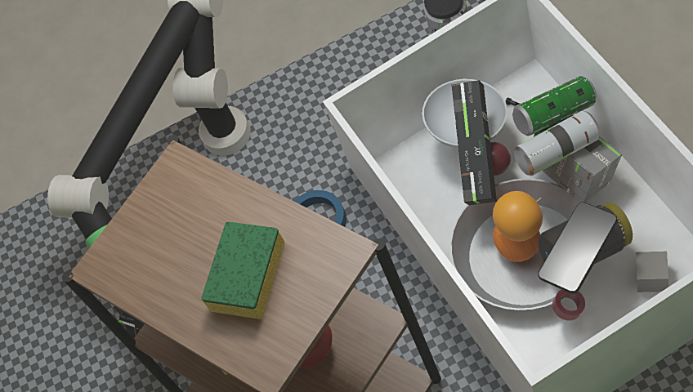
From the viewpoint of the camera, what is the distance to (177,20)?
2.133 metres

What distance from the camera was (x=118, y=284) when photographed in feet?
5.478

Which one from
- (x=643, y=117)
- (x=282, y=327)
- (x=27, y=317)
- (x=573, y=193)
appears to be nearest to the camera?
(x=282, y=327)

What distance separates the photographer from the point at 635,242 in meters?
2.062

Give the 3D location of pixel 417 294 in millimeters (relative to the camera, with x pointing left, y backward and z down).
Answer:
(-118, -2104, 164)

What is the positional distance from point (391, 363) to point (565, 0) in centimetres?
142.5

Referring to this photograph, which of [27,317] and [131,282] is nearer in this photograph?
[131,282]

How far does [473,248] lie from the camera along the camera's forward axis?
2.115 metres

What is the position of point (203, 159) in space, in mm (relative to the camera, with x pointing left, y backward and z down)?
(196, -1738, -50)

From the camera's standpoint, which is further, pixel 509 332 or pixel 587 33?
pixel 587 33

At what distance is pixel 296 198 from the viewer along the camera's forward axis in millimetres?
2218

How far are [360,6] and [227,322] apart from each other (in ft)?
5.927

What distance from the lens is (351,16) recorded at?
10.726 feet

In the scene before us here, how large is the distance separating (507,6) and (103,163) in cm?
72.2

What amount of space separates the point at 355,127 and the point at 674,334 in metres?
0.628

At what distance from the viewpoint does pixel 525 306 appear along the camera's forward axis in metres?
2.019

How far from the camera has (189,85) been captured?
2.178 m
